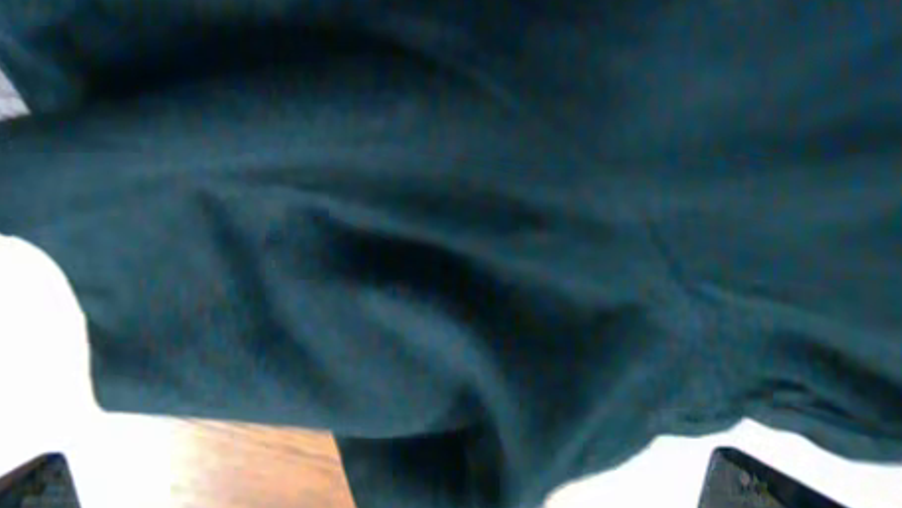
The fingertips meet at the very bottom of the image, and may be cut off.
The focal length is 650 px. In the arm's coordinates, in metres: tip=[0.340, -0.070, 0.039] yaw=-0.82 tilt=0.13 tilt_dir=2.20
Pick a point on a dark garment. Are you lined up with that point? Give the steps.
Dark garment: pixel (508, 185)
Spot straight below the gripper: (415, 334)
Gap right in the picture ~ 0.017 m
Gap up in the picture ~ 0.031 m
Picture right, in the arm's axes = (cos(yaw), sin(yaw)) = (cos(-0.82), sin(-0.82)) = (0.682, -0.731)
Picture up, in the arm's axes = (-sin(yaw), cos(yaw)) = (0.731, 0.682)
Move = gap right * picture right + gap up * picture up = 0.017 * (0.682, -0.731) + 0.031 * (0.731, 0.682) = (0.034, 0.009) m
New position = tip + move = (0.340, -0.070) + (0.034, 0.009) = (0.374, -0.061) m
Length of the move = sqrt(0.034**2 + 0.009**2) = 0.035 m
Lined up (within 0.02 m)? 0.035 >= 0.02, so no
